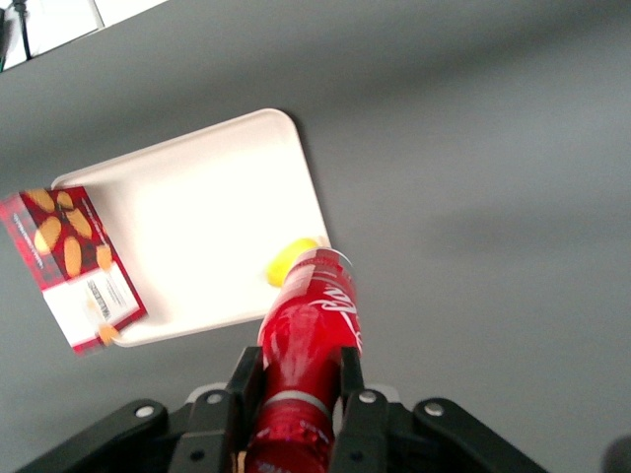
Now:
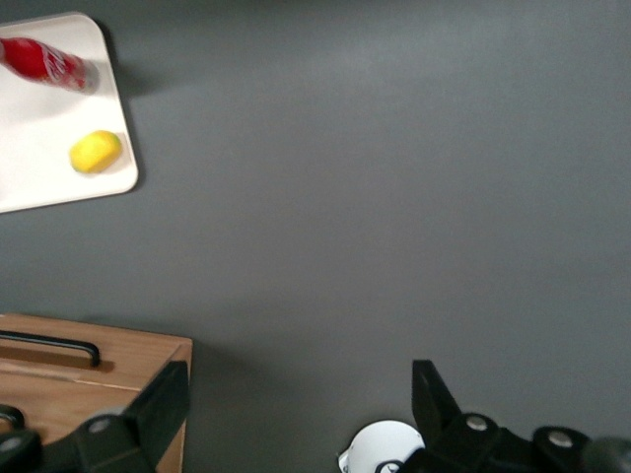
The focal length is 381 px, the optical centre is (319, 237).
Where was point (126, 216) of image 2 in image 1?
hidden
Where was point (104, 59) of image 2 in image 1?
[298, 155]
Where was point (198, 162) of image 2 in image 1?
[414, 260]
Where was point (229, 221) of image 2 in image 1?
[453, 325]
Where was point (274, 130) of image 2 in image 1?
[511, 214]
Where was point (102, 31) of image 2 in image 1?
[292, 120]
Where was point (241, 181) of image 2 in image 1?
[468, 279]
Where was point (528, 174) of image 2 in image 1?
out of view
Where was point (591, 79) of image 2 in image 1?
out of view
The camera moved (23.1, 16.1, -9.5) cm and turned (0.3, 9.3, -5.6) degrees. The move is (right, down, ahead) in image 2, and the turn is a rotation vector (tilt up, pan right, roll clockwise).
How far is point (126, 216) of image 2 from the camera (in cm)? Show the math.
In image 1: hidden, so can't triangulate
Depth ≈ 61.9 cm
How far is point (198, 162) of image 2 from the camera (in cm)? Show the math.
In image 1: (414, 260)
Lens distortion: small
Corrected for the turn = (414, 260) rotated by (-0.3, -9.3, 5.6) degrees = (348, 267)
Shift in x = 348 - 198 = 150 px
Pixels from centre = 348 - 319 = 29 px
Depth = (focal length · move right - pixels from centre · move ahead) / shift = (381 · 23.1 - 29 · (-9.5)) / 150 = (8801.1 - (-275.5)) / 150 = 9076.6 / 150 = 60.5 cm
